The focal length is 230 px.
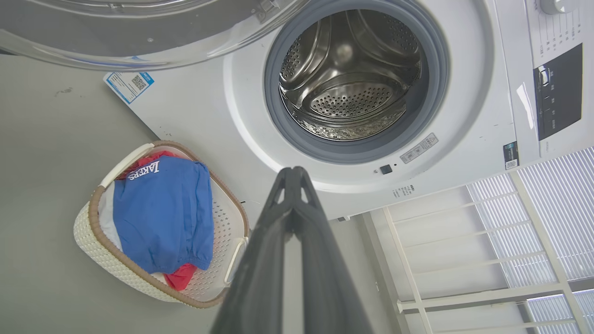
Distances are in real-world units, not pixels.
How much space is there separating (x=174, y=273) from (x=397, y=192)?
530mm

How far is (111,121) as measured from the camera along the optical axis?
51.7cm

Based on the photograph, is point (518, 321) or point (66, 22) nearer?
point (66, 22)

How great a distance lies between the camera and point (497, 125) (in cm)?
42.0

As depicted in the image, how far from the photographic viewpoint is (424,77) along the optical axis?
1.370ft

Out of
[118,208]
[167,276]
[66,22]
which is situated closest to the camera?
[66,22]

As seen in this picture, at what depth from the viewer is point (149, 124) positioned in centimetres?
55.2

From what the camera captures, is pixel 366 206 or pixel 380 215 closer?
pixel 366 206

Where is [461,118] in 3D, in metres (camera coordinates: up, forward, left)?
(0.080, 0.434, -0.322)

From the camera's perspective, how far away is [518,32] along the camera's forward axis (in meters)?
0.337

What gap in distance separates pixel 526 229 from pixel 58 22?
2.196 metres

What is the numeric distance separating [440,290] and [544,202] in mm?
911

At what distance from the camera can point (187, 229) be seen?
47.5 centimetres

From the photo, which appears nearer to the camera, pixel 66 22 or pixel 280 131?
pixel 66 22

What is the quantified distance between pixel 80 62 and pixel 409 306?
86.10 inches

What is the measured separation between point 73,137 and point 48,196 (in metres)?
0.126

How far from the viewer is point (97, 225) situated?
0.985ft

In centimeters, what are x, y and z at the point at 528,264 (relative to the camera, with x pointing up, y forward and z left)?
(-67.6, 138.2, -150.2)

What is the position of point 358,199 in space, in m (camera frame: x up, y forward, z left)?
(-0.100, 0.578, -0.160)

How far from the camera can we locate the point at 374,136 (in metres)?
0.530

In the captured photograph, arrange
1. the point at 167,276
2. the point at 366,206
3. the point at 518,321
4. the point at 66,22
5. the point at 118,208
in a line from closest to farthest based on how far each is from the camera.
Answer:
1. the point at 66,22
2. the point at 118,208
3. the point at 167,276
4. the point at 366,206
5. the point at 518,321

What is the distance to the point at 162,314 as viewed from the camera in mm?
467

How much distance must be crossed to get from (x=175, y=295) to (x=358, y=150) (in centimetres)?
44.8
